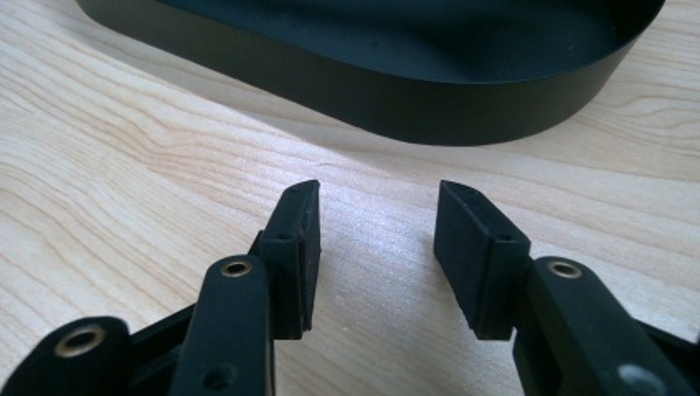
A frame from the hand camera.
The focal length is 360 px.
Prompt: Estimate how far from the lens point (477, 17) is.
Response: Roughly 162 mm from the viewpoint.

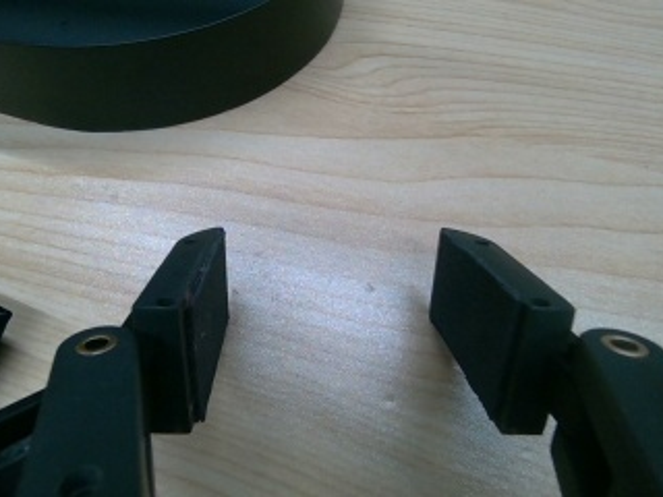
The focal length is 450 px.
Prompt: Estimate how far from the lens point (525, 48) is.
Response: Roughly 165 mm from the viewpoint.

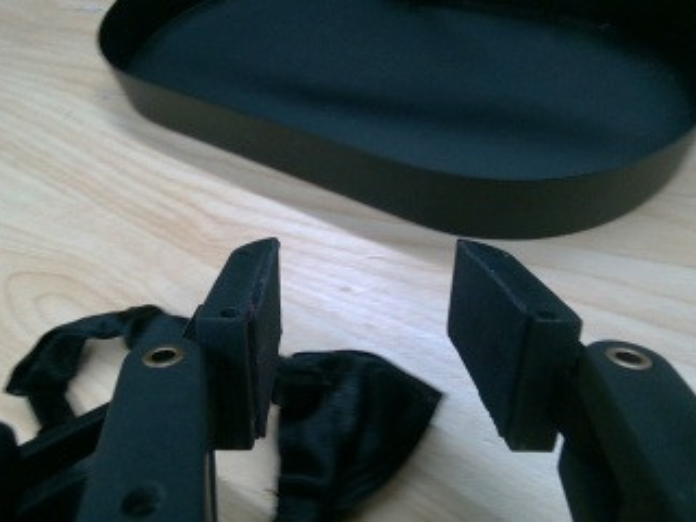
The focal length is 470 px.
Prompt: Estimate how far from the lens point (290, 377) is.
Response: Roughly 134 mm from the viewpoint.

